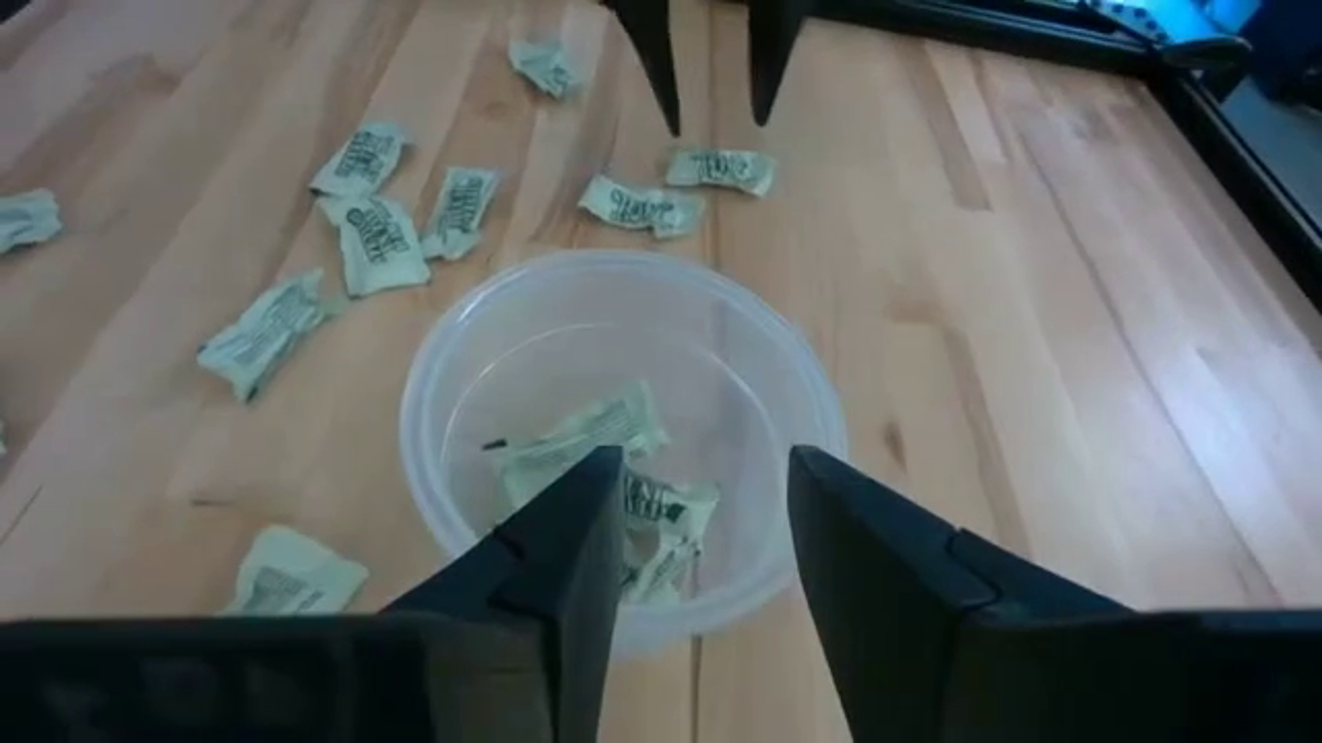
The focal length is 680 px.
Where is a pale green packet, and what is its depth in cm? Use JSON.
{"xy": [379, 236], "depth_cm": 28.9}
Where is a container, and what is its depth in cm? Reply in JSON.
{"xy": [589, 320], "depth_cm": 19.7}
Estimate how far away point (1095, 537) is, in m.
0.262
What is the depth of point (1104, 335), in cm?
33.4
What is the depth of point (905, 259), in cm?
34.5
